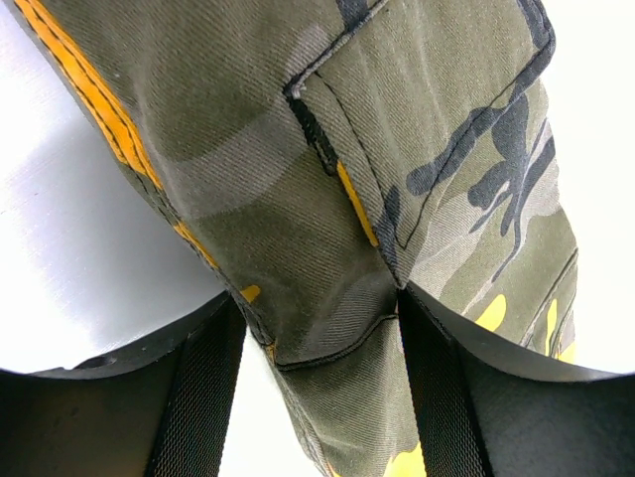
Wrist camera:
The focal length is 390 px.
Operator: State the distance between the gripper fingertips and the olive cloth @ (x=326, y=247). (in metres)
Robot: 0.056 m
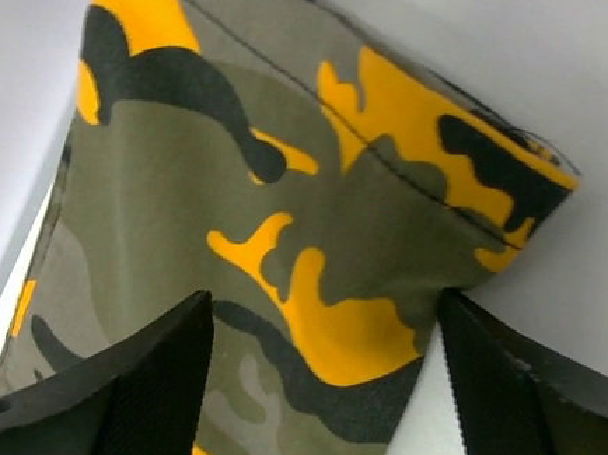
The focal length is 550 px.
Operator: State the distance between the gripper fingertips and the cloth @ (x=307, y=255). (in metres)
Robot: 0.021 m
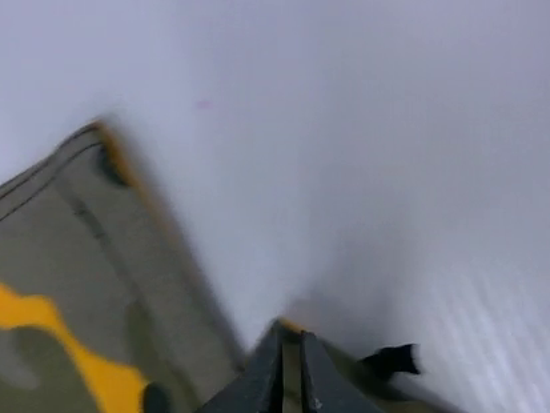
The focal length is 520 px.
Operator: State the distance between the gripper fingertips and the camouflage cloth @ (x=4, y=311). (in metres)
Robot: 0.113 m
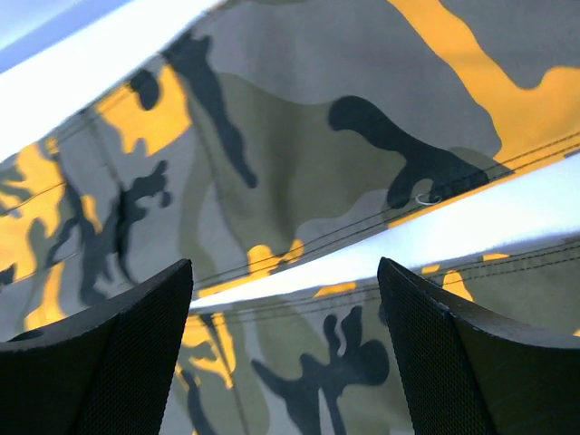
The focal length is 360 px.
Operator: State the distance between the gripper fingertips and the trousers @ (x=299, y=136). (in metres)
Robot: 0.128 m
